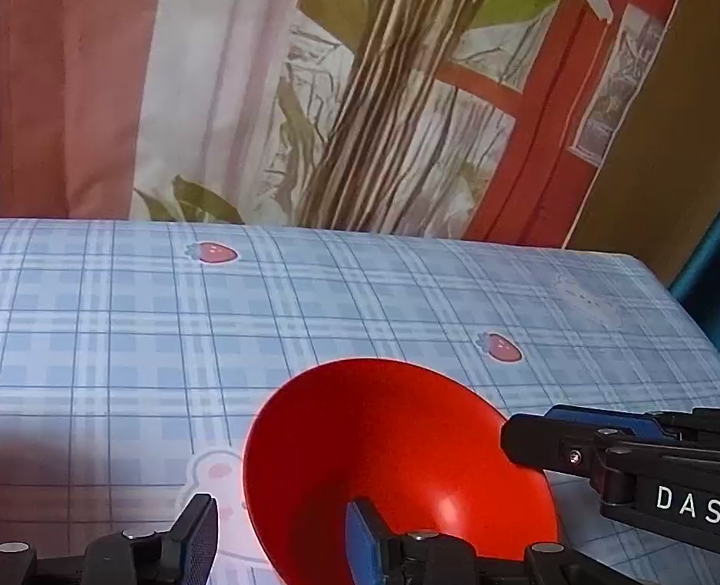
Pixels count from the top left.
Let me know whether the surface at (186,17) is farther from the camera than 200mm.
Yes.
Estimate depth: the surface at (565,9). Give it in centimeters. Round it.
Approx. 38cm.
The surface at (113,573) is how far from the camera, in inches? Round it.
Approx. 3in.
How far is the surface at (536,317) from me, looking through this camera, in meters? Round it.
Approx. 0.37m.
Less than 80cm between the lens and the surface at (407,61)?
Yes.
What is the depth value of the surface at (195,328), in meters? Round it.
Approx. 0.26m.
